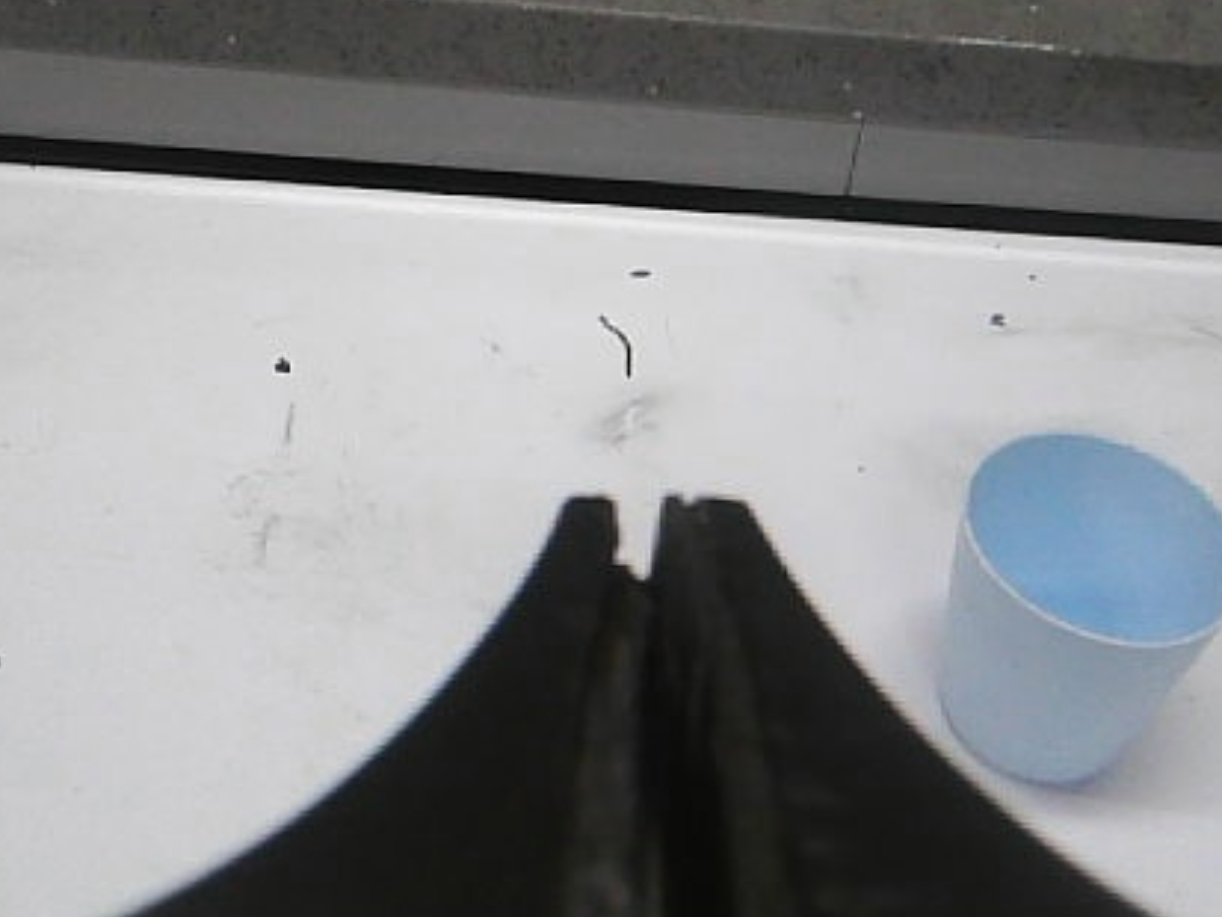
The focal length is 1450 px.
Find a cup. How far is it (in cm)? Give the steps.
Pixel: (1099, 560)
Edge pixels: (1043, 783), (1127, 447)
Span in the image = sqrt((1127 - 1043)^2 + (783 - 447)^2) = 346 px
Physical span ≈ 10.0 cm
Depth = focal length * physical span / span in the image = 1450 * 10.0 / 346 = 41.9 cm
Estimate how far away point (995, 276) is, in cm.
61.1
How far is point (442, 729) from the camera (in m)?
0.08
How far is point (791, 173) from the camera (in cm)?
62.7
